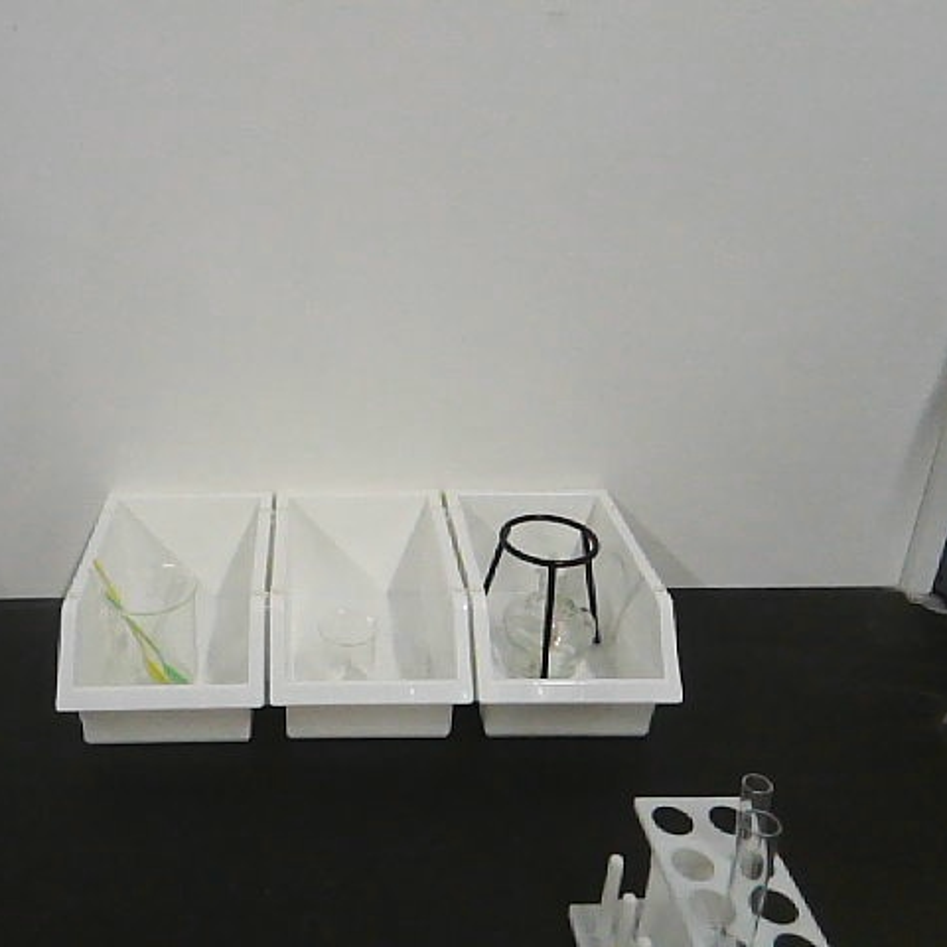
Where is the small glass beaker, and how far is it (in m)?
(348, 638), 0.879 m
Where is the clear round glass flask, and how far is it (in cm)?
(571, 642), 87.5 cm
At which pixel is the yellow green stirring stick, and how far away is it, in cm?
(160, 671), 83.0 cm
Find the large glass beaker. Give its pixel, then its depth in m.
(145, 608), 0.928 m
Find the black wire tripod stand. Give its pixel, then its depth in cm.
(504, 545), 91.8 cm
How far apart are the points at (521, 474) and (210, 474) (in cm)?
29.2
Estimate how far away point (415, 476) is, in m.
0.909
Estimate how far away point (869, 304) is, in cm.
85.7
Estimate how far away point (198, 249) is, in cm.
82.0
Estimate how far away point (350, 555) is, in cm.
92.8
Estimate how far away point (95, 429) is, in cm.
88.0
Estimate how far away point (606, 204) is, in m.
0.815
